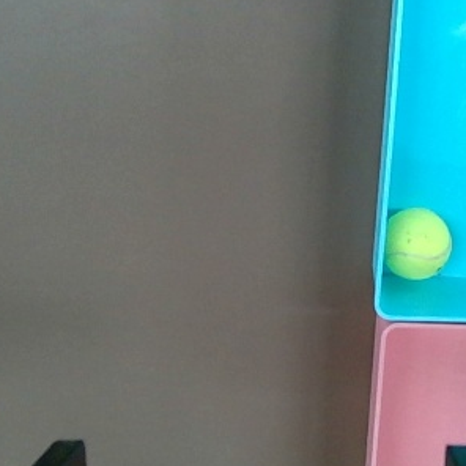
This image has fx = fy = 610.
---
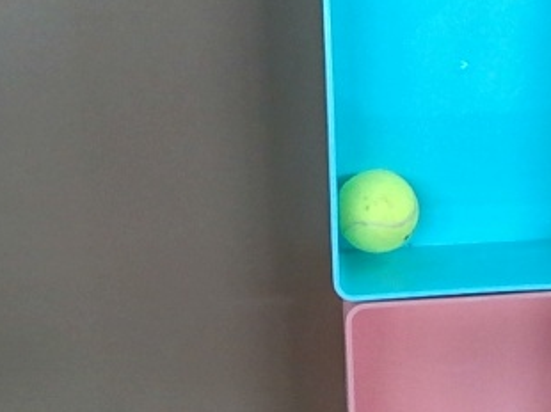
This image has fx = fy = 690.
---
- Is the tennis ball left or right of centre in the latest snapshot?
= right
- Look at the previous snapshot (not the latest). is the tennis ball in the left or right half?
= right
